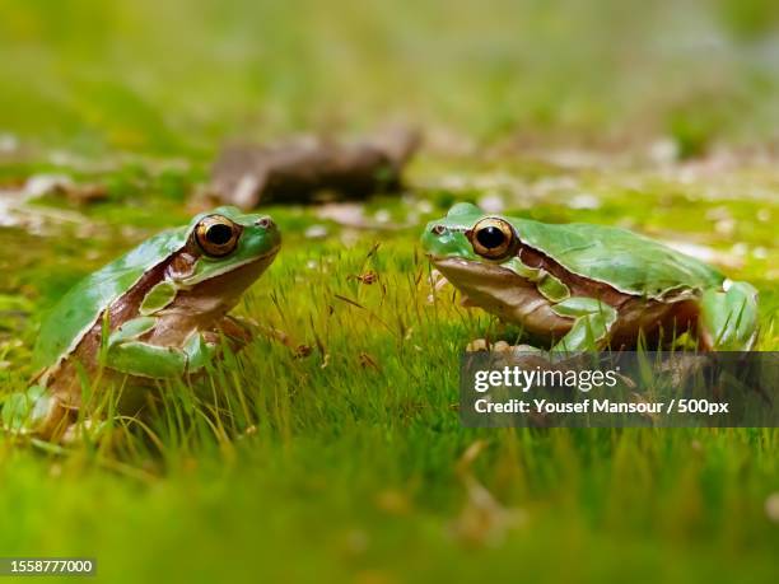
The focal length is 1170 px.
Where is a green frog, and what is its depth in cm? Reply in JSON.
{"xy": [587, 283], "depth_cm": 14.0}
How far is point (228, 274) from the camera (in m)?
0.14
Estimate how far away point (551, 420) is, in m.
0.12
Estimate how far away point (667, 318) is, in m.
0.14
